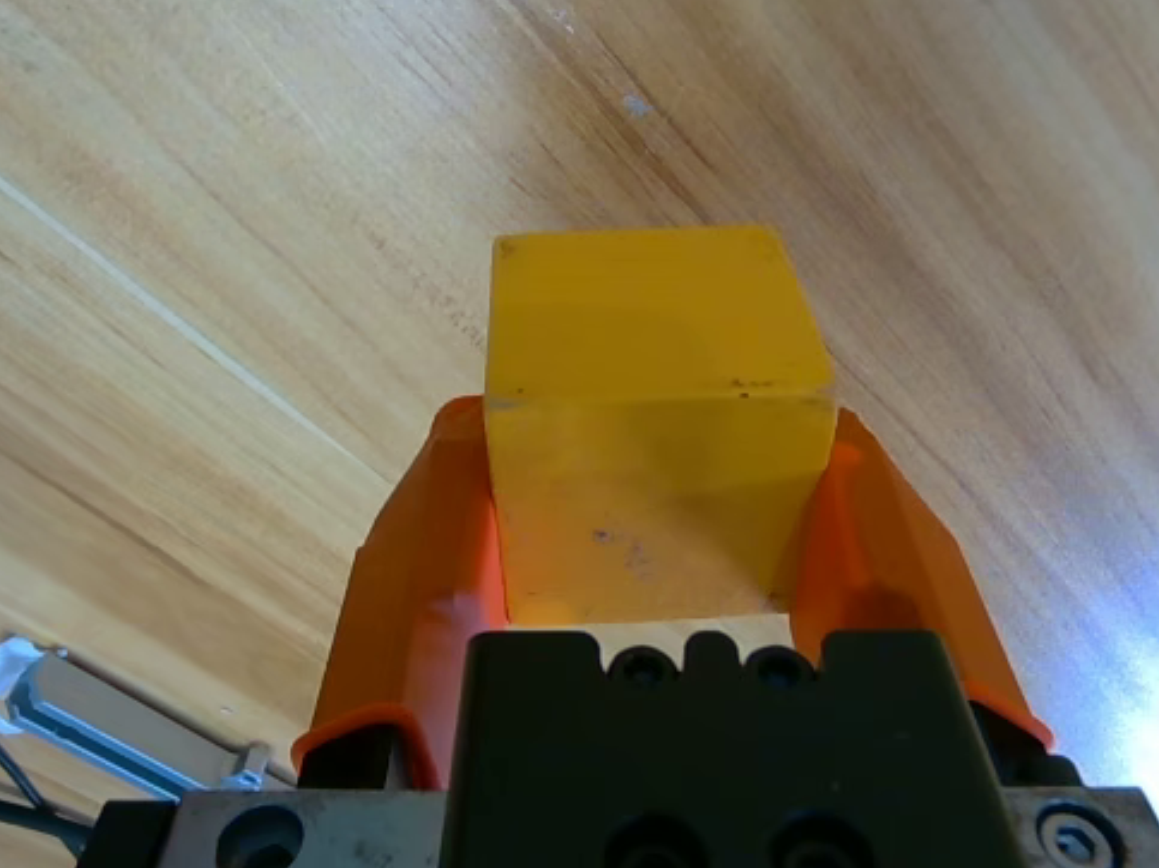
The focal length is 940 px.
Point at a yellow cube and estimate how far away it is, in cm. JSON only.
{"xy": [661, 377], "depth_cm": 11.2}
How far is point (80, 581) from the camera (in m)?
0.238
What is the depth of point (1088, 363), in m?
0.196
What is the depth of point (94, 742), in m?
0.253
